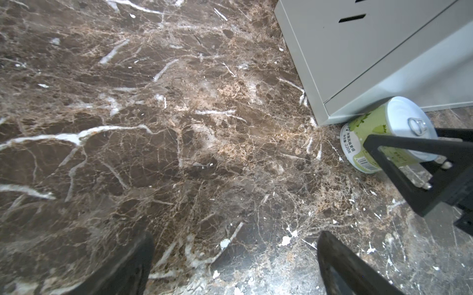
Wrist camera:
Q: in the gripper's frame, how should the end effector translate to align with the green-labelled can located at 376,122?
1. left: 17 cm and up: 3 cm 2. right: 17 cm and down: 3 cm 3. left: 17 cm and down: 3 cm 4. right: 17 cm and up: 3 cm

4

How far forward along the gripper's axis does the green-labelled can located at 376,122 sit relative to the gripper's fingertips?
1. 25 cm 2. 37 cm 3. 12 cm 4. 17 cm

3

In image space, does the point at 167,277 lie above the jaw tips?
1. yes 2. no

2

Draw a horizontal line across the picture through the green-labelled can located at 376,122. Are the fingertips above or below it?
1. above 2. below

2

